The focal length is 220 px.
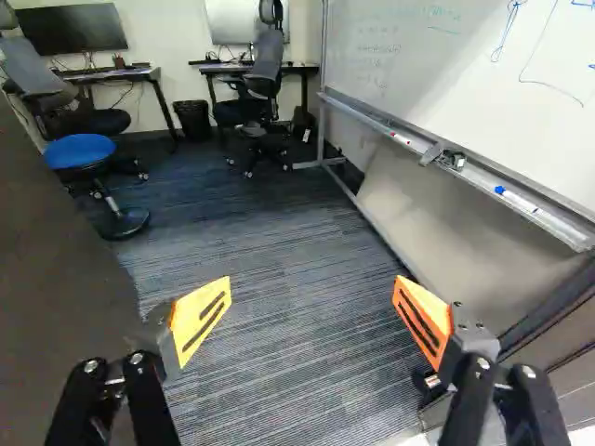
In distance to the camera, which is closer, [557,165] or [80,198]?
[557,165]

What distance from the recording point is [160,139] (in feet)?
9.093

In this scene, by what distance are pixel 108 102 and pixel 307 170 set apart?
2.436m

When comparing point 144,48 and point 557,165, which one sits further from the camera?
point 144,48

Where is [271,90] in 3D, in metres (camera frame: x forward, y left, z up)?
(1.741, 0.265, 1.117)

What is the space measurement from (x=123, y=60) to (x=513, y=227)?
3.500 meters

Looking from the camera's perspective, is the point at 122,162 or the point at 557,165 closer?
the point at 557,165

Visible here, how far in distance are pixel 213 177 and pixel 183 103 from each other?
1.265 m

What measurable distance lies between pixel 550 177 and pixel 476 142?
0.234 m

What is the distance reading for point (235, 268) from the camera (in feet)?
4.175

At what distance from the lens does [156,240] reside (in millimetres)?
1428

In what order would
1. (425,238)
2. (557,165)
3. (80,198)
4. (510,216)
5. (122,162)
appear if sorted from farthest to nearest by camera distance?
(122,162), (80,198), (425,238), (510,216), (557,165)

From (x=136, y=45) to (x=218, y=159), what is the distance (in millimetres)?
1433

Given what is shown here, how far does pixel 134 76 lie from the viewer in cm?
195.5

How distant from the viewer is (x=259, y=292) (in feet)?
3.801

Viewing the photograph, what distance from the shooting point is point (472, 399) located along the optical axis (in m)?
0.088

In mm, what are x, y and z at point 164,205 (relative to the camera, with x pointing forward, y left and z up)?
(1719, 1097, 207)

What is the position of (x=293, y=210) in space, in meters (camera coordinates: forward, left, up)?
(1.703, 0.095, 0.169)

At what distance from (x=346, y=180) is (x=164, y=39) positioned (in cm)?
242.0

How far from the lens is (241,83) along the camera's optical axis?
202.1 cm

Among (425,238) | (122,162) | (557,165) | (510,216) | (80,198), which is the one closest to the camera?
(557,165)

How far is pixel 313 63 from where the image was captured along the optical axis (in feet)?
8.653

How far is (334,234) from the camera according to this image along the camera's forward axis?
1504 millimetres
